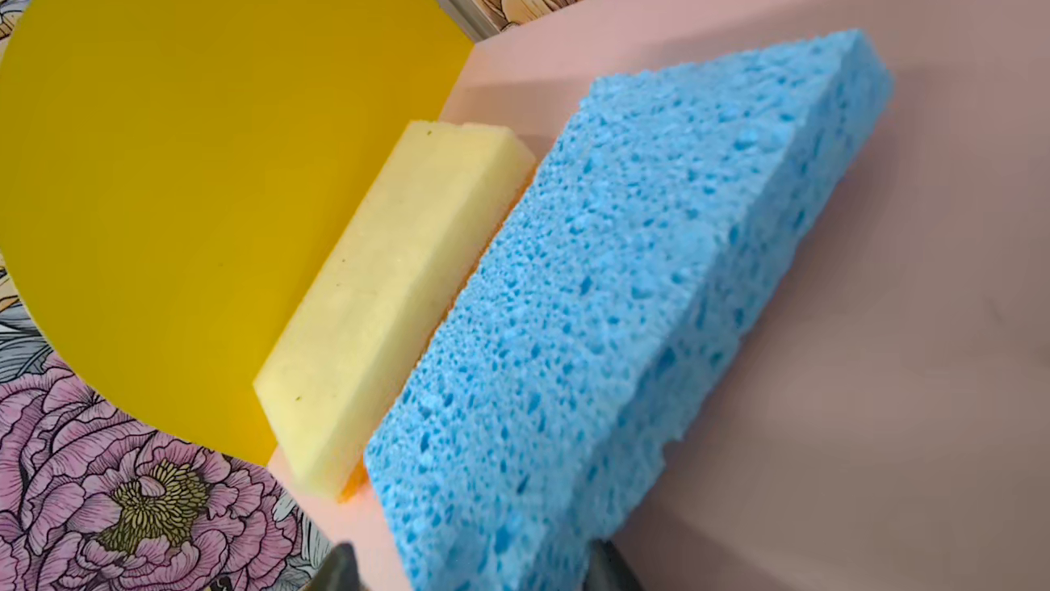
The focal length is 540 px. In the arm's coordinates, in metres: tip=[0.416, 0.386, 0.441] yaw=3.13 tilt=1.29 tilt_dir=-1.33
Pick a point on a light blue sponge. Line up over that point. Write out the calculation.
Light blue sponge: pixel (617, 316)
Going straight down, the gripper lands at: (466, 571)
Gap right in the image ≈ 0.037 m
Gap up in the image ≈ 0.031 m
Image right, in the arm's axes = (cos(yaw), sin(yaw)) = (cos(3.13), sin(3.13)) = (-1.000, 0.012)
Image up, in the arm's axes = (-sin(yaw), cos(yaw)) = (-0.012, -1.000)
Move = gap right * image right + gap up * image up = 0.037 * (-1.000, 0.012) + 0.031 * (-0.012, -1.000) = (-0.037, -0.031) m
Goal = tip + move = (0.416, 0.386) + (-0.037, -0.031) = (0.379, 0.355) m
Length of the move = sqrt((-0.037)^2 + (-0.031)^2) = 0.048 m
Lined up already (within 0.02 m)? 0.048 >= 0.02, so no
